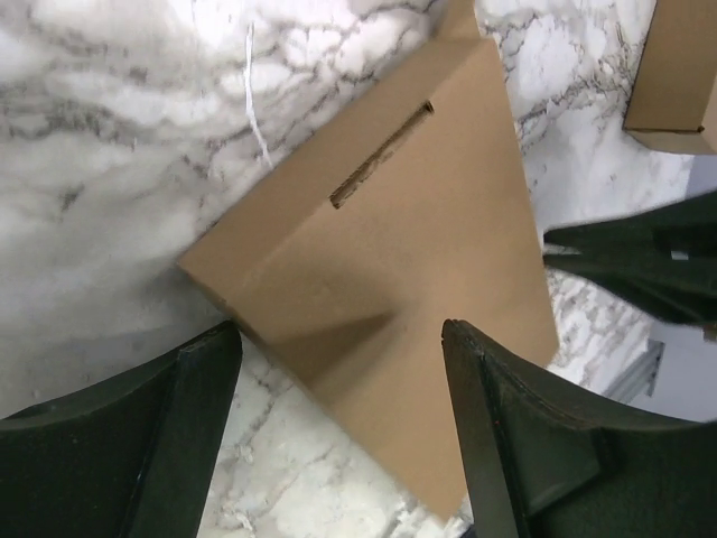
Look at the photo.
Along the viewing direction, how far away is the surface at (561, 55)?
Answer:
The camera is 0.251 m from the surface at (561, 55).
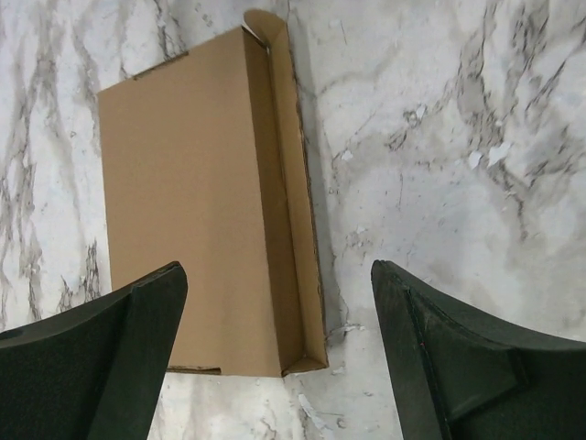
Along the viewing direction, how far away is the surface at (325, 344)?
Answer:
The camera is 0.214 m from the surface at (325, 344).
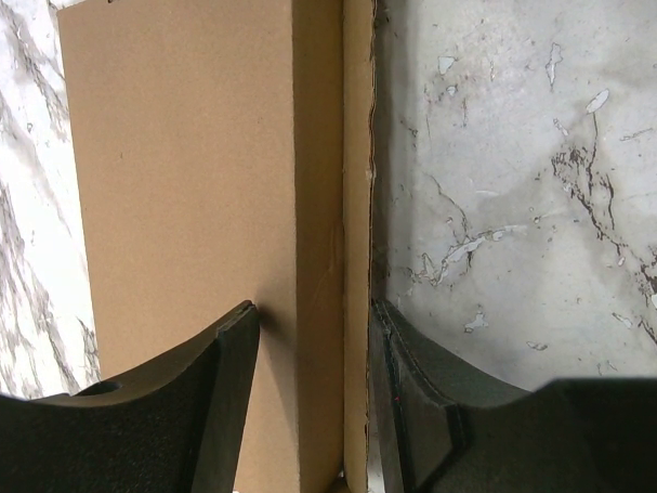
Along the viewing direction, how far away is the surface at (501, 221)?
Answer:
The camera is 0.131 m from the surface at (501, 221).
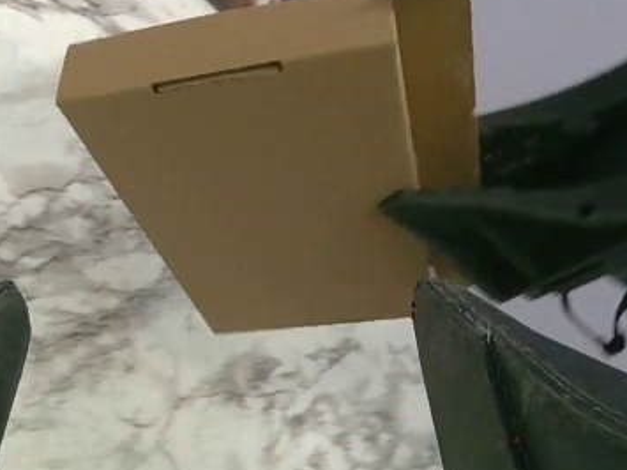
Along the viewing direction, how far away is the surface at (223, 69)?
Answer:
The camera is 0.246 m from the surface at (223, 69).
